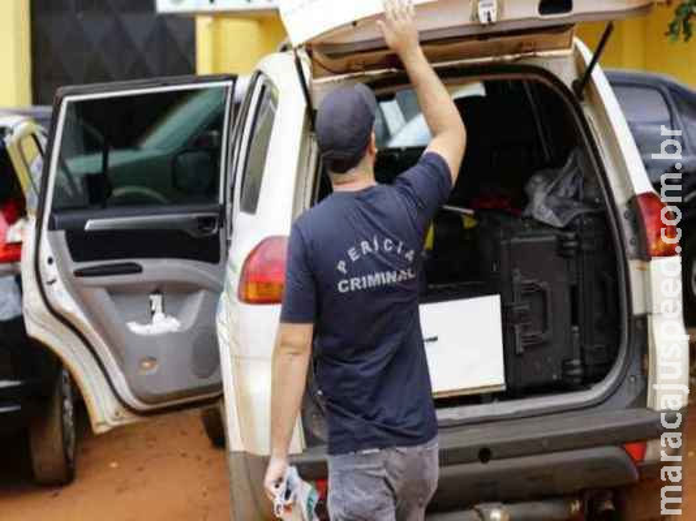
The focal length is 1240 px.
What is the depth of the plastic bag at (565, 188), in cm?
481.6
